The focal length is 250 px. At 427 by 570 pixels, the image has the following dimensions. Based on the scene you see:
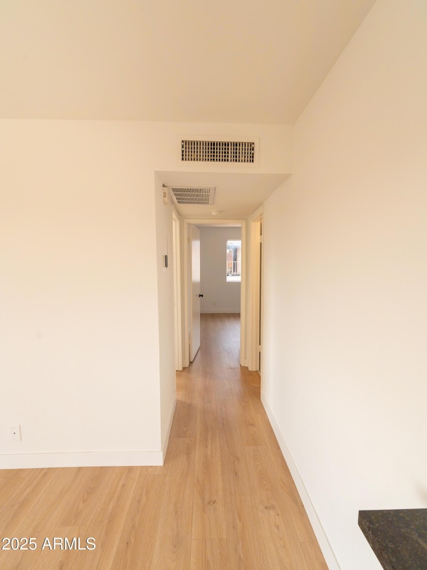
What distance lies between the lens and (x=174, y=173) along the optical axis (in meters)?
1.71

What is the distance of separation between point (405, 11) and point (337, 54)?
41 cm

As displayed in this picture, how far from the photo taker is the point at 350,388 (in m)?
1.02

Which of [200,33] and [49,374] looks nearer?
[200,33]

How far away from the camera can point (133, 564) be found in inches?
47.7

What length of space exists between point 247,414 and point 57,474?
1.60 meters

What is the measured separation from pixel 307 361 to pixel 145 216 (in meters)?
1.40

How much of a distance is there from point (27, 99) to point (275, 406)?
279 centimetres

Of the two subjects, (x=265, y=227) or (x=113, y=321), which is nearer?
(x=113, y=321)

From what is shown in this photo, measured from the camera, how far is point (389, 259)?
80 centimetres

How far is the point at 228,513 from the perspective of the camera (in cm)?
146

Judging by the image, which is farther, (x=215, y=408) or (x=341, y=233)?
(x=215, y=408)

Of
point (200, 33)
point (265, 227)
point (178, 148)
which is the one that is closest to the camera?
point (200, 33)

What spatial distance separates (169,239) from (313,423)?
1785 millimetres

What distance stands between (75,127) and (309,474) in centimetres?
260

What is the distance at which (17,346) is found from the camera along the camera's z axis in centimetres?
171

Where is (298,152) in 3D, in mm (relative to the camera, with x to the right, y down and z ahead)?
(549, -854, 1583)

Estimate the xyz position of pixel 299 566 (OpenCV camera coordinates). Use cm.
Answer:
(42, 138, 121)

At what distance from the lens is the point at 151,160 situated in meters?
1.65

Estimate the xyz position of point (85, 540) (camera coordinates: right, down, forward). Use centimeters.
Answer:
(-69, 138, 132)

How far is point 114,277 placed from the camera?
1700 millimetres

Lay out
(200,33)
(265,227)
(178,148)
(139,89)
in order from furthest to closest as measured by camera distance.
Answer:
(265,227) > (178,148) > (139,89) > (200,33)

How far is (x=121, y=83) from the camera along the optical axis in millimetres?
1281
